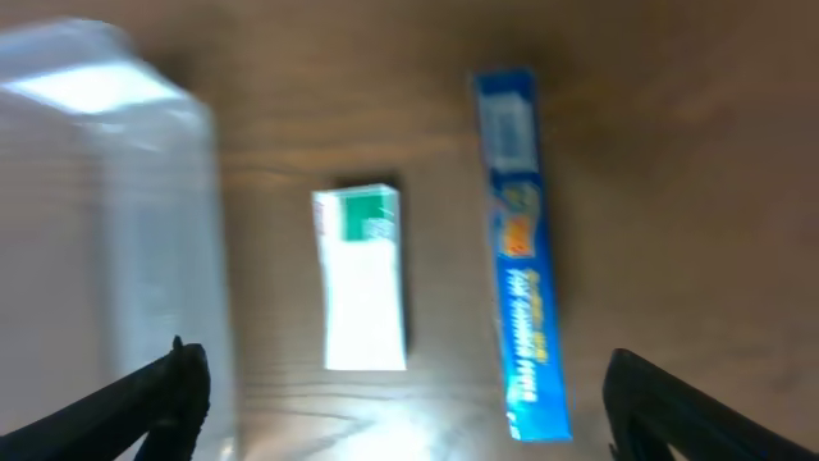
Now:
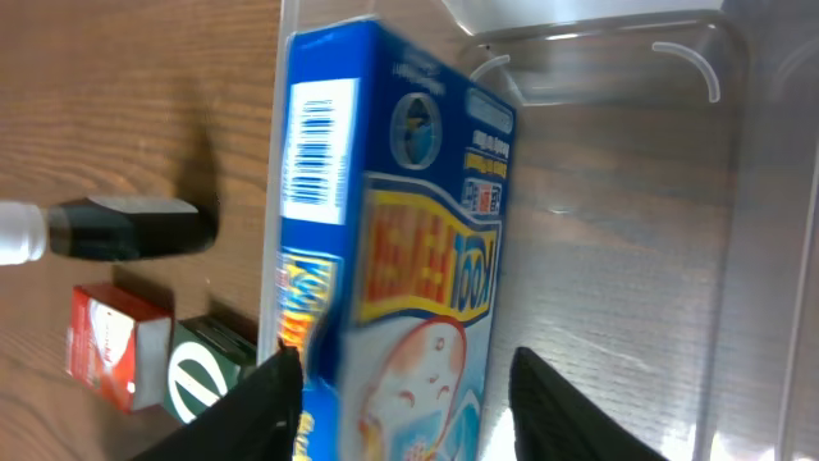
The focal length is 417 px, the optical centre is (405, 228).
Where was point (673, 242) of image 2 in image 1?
[193, 192]
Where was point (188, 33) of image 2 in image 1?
out of view
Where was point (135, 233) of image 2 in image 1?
out of view
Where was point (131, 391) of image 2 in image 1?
out of view
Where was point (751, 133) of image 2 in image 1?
[210, 137]
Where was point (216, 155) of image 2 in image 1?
out of view
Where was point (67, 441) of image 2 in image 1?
out of view
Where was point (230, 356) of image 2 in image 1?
out of view
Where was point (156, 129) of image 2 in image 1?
out of view
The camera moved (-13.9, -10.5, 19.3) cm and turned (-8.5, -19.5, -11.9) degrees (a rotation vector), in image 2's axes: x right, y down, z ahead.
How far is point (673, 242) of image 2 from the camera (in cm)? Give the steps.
Same point in image 1: (193, 192)
Lens distortion: small
Corrected for the turn = (193, 192) rotated by (8.5, 19.5, 11.9) degrees = (363, 109)
Shift in x = 363 - 673 = -310 px
Pixels from centre = 363 - 405 = -42 px
Depth = (focal length · move right - pixels from centre · move ahead) / shift = (417 · (-13.9) - (-42) · 19.3) / (-310) = (-5796.3 - (-810.6)) / (-310) = -4985.7 / (-310) = 16.1 cm
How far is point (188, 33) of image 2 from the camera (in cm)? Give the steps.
Same point in image 1: out of view, so can't triangulate
Estimated depth ≈ 28.7 cm
